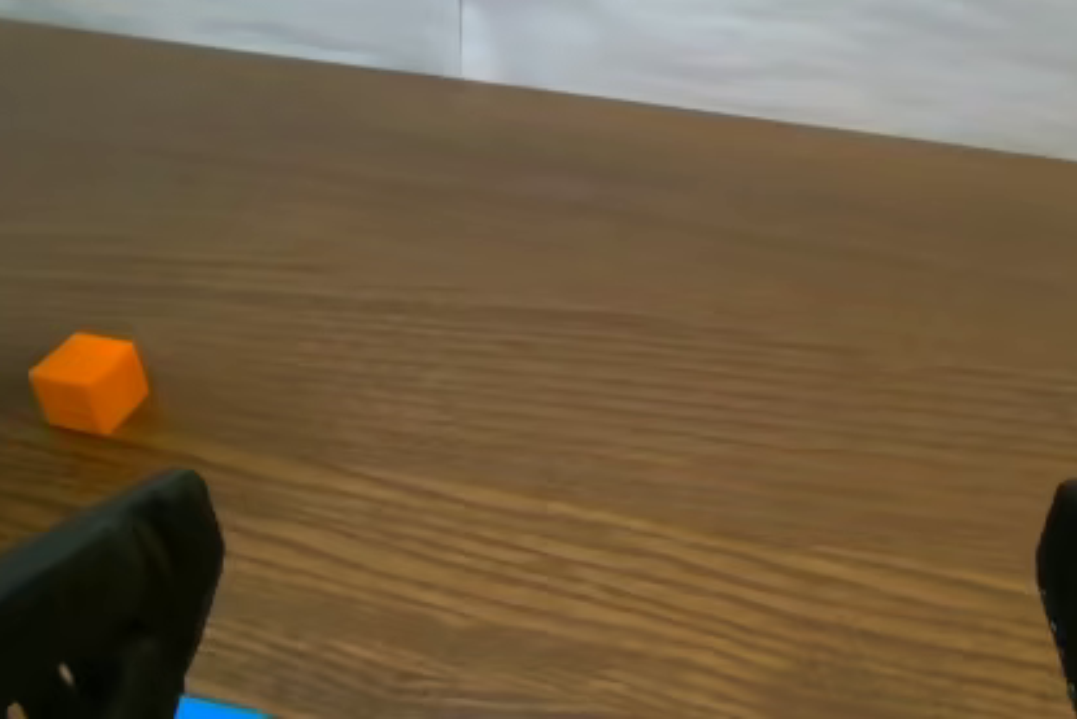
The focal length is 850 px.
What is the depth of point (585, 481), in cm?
32.7
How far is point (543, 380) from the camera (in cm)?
37.4
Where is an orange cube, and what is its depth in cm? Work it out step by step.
Location: (92, 377)
Edges: (47, 421), (133, 349)
Span in the image = √((133 - 47)² + (421 - 349)²) = 112 px
Physical span ≈ 4.1 cm
Depth = focal length × physical span / span in the image = 850 × 4.1 / 112 = 31.1 cm
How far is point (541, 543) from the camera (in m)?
0.301
